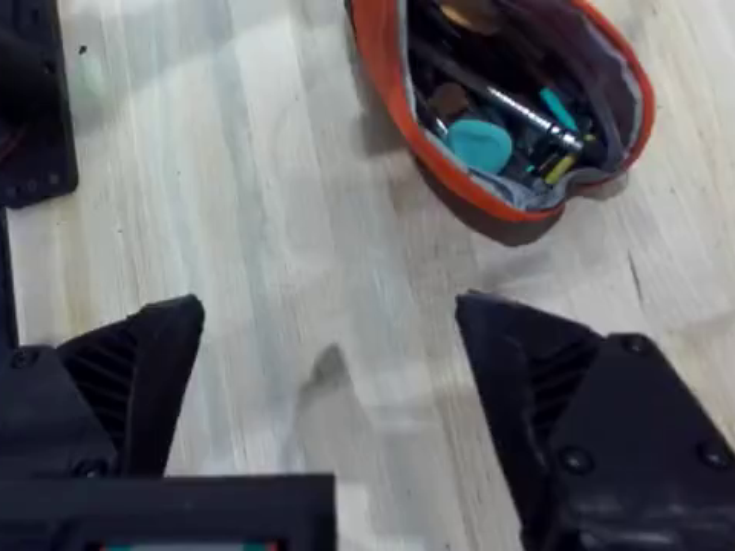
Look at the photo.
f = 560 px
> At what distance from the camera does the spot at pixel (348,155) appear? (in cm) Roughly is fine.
Approximately 40 centimeters.
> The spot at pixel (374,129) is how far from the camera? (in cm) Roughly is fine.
Approximately 40 centimeters.
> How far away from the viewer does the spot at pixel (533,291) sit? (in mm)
Approximately 368 millimeters.
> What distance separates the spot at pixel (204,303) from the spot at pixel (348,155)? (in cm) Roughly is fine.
Approximately 15 centimeters.
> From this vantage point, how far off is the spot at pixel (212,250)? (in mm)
Approximately 409 millimeters.
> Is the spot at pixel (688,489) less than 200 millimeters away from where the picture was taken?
Yes.
